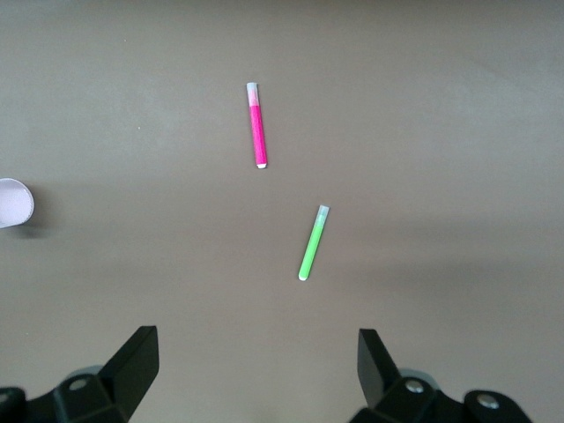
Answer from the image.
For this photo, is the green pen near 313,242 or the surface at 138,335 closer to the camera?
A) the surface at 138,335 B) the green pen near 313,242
A
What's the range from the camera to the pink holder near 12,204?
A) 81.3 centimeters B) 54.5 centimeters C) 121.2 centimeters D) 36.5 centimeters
B
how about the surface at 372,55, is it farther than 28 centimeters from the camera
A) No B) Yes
B
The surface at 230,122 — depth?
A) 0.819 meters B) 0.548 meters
B
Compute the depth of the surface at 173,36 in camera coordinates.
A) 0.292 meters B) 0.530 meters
B
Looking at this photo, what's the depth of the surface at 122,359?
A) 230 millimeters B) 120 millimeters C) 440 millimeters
B
